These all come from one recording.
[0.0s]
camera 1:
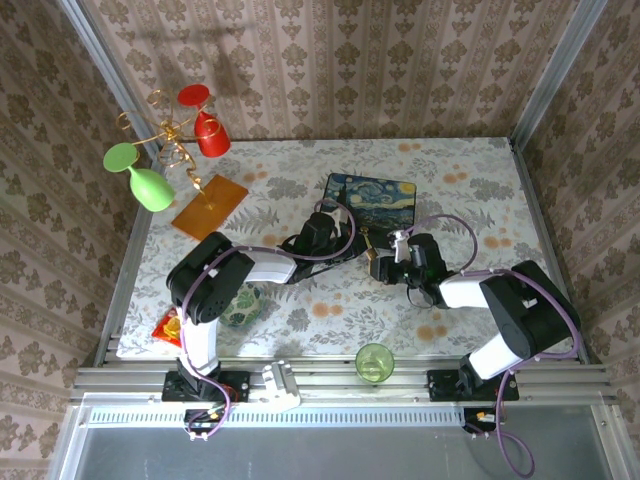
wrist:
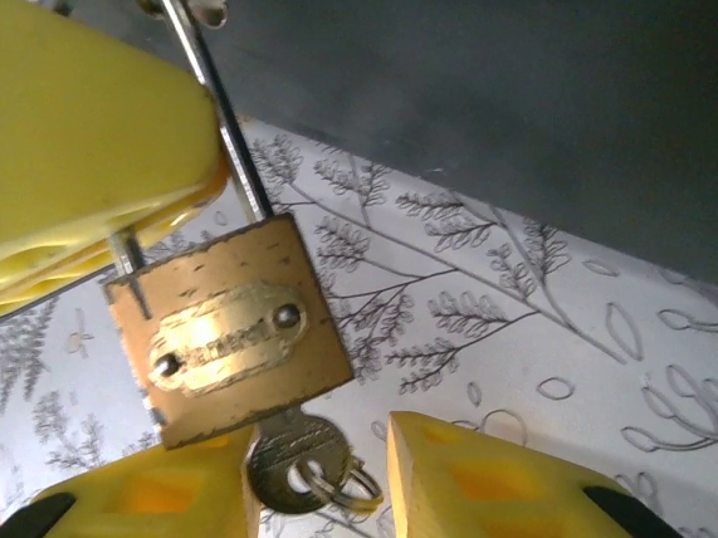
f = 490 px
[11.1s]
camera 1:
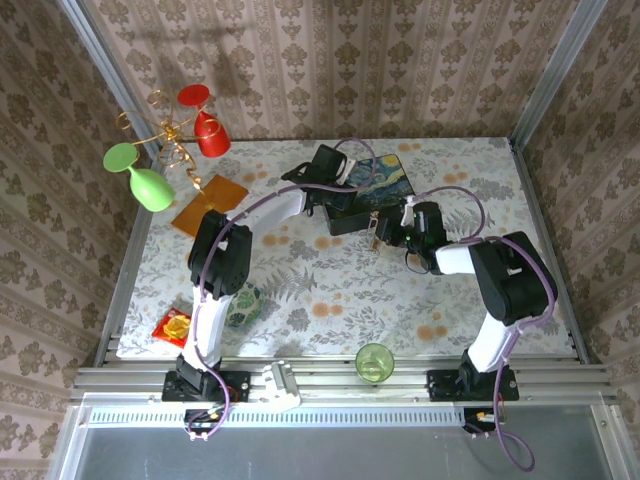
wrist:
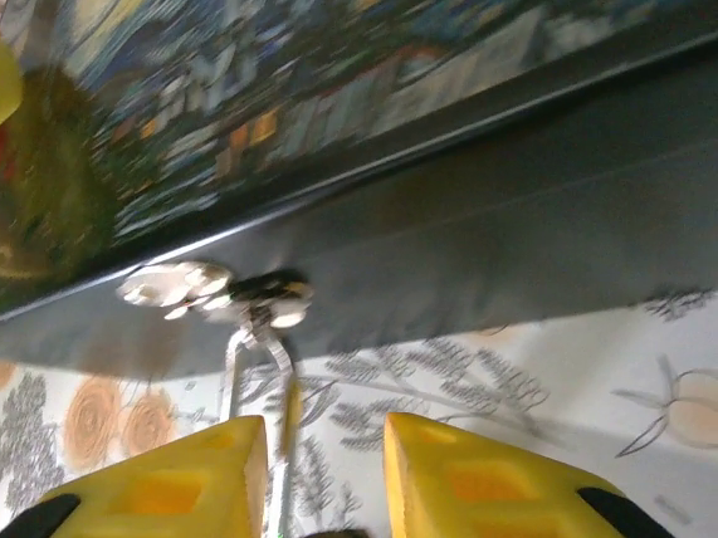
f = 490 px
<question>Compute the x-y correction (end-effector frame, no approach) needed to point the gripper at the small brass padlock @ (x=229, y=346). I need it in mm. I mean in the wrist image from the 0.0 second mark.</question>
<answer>Left: 14 millimeters; up: 31 millimeters</answer>
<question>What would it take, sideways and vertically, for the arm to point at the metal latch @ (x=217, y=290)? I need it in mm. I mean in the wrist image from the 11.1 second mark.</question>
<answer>Left: 19 millimeters; up: 29 millimeters</answer>
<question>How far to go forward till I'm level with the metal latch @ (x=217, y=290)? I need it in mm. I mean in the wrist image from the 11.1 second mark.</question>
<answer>6 millimeters</answer>
